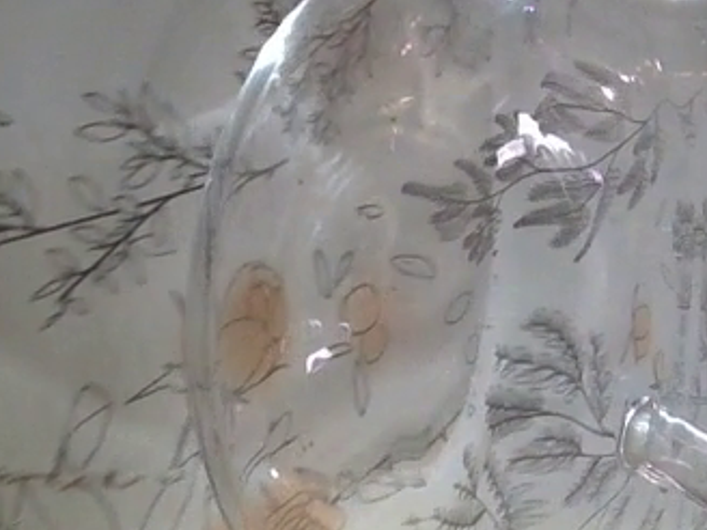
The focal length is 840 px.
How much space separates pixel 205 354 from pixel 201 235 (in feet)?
0.052

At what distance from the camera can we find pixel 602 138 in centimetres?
18.8

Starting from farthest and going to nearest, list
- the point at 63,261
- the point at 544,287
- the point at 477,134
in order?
the point at 544,287
the point at 477,134
the point at 63,261

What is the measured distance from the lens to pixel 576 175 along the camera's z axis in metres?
0.182

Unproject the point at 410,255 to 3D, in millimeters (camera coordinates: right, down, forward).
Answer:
(9, -2, 142)

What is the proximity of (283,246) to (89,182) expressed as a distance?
0.033m

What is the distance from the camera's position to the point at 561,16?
174 millimetres

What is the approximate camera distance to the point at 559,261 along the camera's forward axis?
7.06 inches

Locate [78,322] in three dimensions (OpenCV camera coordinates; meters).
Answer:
(-0.032, 0.007, 0.096)

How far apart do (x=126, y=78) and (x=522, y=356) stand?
0.103m

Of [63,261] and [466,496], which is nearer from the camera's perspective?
[63,261]

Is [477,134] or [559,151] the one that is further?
[559,151]

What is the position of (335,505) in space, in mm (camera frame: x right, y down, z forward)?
(-3, 38, 131)

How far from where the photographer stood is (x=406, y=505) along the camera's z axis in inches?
5.72

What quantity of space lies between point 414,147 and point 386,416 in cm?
4.5

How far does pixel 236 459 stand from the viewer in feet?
0.378

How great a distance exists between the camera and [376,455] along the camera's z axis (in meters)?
0.138

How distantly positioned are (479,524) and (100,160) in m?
0.106

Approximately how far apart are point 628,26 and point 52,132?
0.145m

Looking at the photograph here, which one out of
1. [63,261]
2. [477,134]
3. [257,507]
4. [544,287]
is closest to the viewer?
[63,261]

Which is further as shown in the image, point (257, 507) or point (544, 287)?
point (544, 287)

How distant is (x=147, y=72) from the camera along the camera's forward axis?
10.2 cm

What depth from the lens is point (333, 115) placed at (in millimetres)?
126
